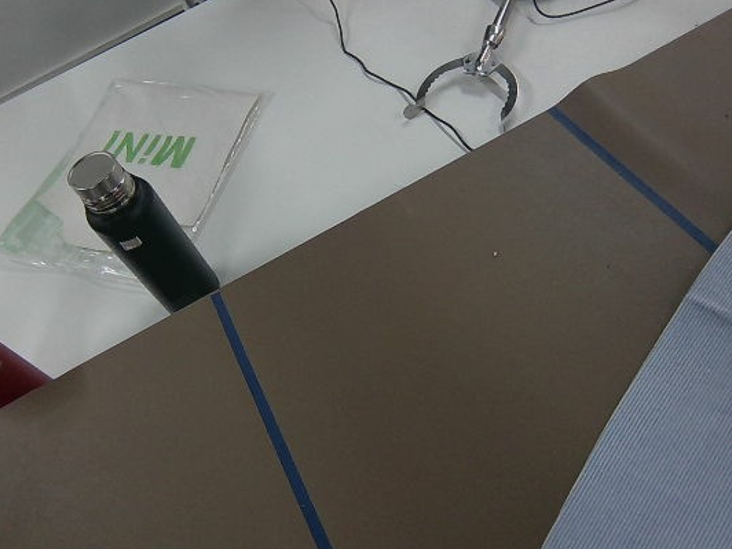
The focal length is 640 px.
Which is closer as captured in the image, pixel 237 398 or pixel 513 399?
pixel 513 399

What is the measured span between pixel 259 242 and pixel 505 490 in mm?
446

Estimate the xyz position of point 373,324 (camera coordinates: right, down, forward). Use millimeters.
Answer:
(7, 45, 581)

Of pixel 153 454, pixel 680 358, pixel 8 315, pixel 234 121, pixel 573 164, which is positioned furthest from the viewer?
pixel 234 121

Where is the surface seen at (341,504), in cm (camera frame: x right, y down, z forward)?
(-1.9, 17.8, 50.0)

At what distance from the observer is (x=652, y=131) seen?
0.634 m

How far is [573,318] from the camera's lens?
54.5 cm

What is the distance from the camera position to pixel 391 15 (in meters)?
1.000

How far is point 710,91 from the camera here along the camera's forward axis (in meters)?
0.646

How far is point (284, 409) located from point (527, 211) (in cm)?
29.3

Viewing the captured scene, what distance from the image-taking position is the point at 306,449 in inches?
20.86

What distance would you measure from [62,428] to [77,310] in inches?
9.54

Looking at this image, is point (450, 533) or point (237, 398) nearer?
point (450, 533)

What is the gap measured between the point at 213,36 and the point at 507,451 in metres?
0.866

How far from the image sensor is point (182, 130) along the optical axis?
3.109ft

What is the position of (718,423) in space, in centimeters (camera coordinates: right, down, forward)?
(25.8, 10.9, 47.5)

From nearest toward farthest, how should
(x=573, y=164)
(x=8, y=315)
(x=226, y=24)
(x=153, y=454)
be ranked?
(x=153, y=454) → (x=573, y=164) → (x=8, y=315) → (x=226, y=24)

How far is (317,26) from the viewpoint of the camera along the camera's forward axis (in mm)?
1023

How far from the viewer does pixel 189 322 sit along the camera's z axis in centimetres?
62.4

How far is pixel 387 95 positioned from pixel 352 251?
356 mm

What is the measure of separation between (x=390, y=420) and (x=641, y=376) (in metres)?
0.201

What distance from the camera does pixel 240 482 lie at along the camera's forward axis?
0.526 meters
